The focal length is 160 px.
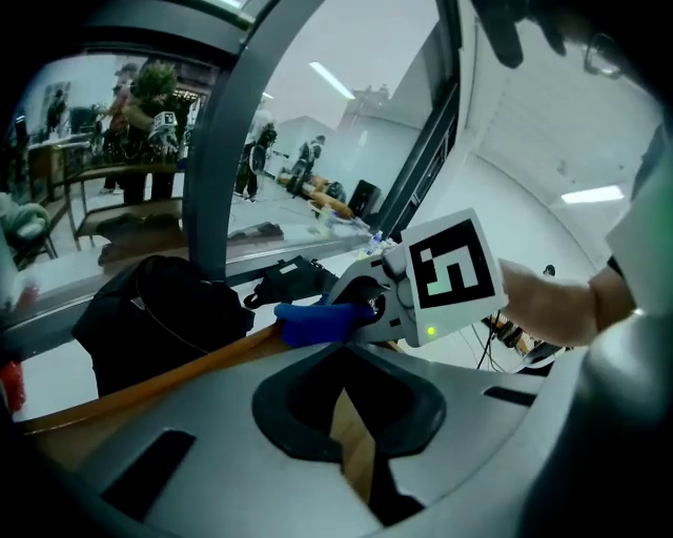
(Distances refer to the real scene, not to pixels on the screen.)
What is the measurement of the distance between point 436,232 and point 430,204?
275.5 centimetres

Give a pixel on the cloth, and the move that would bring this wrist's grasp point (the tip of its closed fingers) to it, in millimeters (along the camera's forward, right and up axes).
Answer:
(315, 322), offset (46, -34, -3)

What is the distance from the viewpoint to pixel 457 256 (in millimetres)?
89

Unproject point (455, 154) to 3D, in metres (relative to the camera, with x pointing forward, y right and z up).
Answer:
(1.868, 1.809, 1.772)

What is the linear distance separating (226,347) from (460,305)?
198 millimetres

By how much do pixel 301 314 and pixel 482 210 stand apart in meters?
3.40

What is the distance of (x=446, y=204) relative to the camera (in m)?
2.24

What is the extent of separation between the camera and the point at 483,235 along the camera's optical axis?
79mm

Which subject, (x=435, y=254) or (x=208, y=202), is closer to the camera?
(x=435, y=254)

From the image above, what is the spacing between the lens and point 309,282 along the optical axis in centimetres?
63.7

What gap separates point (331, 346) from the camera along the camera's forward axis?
97 mm

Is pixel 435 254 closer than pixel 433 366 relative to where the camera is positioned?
No

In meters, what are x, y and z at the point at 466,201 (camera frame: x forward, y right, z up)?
(2.175, 2.127, 1.120)

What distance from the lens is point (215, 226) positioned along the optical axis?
0.993 feet

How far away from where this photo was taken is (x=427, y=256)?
0.351ft

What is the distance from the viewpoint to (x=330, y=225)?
1.33 metres

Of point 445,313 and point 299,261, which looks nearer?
point 445,313

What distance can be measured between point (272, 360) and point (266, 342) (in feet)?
0.34
